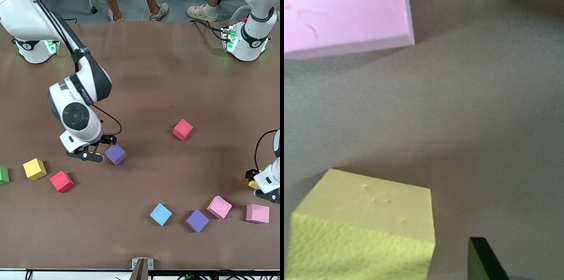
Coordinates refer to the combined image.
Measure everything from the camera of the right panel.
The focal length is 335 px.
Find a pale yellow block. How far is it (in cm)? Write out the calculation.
Location: (362, 256)
Edge pixels: (289, 248), (429, 265)
Size in the image = √((429 − 289)² + (265 − 248)²) = 141 px
Actual size ≈ 5.8 cm
Depth = focal length × actual size / size in the image = 335 × 5.8 / 141 = 13.8 cm
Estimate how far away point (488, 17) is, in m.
0.173
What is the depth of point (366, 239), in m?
0.134
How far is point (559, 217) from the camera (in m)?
0.189
